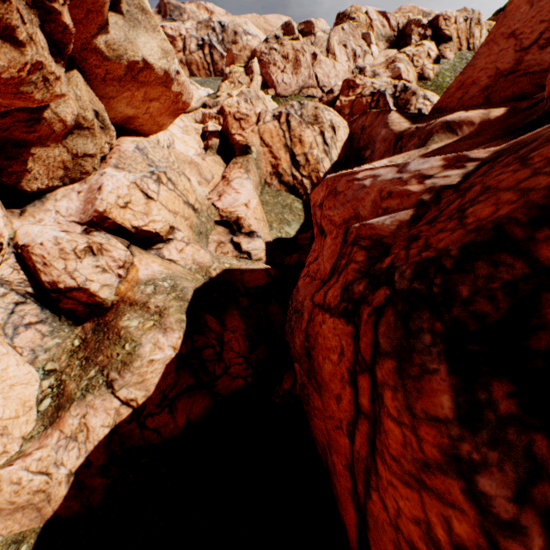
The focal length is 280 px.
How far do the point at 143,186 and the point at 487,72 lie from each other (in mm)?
27727

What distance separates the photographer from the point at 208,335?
41.0ft

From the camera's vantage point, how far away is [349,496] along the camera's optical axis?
7301 mm

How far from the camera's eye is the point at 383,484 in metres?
5.32

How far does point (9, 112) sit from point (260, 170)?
666 inches

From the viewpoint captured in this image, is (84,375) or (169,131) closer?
(84,375)

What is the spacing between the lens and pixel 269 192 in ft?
79.6

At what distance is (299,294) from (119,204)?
9.21m

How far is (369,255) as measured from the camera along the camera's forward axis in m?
6.81

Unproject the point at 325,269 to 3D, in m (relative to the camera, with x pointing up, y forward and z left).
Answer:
(0.21, 10.12, -1.85)

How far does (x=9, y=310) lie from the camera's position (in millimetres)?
11312

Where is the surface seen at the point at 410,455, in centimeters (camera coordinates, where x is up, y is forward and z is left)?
(-286, 436, -215)

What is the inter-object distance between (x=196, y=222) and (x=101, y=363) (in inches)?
364

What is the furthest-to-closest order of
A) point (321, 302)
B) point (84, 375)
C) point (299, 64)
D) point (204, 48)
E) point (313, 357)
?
point (204, 48)
point (299, 64)
point (84, 375)
point (313, 357)
point (321, 302)

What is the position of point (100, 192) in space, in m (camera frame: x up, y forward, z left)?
(3.68, 12.34, 7.81)

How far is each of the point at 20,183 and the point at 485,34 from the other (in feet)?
246

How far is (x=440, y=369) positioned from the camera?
4.12 m

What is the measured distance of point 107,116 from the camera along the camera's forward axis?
1416 centimetres

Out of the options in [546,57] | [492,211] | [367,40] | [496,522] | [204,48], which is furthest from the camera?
[204,48]

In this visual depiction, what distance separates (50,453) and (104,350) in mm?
3637

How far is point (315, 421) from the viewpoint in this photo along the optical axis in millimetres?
9844

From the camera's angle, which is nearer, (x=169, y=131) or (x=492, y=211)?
(x=492, y=211)

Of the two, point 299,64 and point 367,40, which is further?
point 367,40
